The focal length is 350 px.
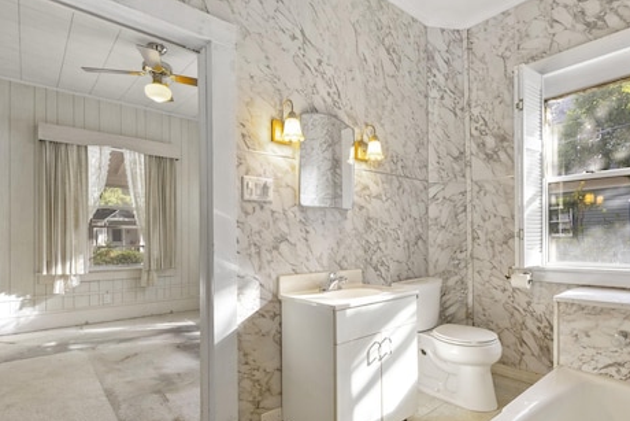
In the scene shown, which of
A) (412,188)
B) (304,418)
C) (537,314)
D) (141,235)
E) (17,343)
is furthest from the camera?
(141,235)

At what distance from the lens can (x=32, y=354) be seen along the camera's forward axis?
3.60 metres

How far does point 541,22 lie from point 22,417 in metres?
4.35

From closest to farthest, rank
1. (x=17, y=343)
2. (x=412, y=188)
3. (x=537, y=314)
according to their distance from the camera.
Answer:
(x=537, y=314)
(x=412, y=188)
(x=17, y=343)

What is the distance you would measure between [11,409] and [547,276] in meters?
3.71

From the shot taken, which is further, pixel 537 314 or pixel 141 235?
pixel 141 235

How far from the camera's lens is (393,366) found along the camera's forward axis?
6.03 feet

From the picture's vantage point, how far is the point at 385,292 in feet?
6.52

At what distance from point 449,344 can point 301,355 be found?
1.01m

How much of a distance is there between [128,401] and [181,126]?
394 cm

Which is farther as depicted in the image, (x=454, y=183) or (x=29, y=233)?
(x=29, y=233)

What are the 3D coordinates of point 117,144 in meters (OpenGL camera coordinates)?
(-2.47, 0.81, -4.94)

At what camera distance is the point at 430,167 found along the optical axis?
291 cm

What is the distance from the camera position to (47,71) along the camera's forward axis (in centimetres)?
425

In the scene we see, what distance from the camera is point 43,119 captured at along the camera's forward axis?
4.60m

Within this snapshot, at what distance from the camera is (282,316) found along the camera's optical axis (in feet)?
6.53

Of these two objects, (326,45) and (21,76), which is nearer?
(326,45)

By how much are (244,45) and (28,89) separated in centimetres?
381

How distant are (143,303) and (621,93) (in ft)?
18.3

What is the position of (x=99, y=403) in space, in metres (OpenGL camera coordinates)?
(-1.44, -1.33, -2.50)

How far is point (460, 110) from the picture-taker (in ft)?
9.36

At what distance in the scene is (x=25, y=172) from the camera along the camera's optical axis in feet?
14.6

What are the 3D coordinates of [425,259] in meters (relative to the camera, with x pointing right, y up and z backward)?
(0.95, -0.42, -2.82)
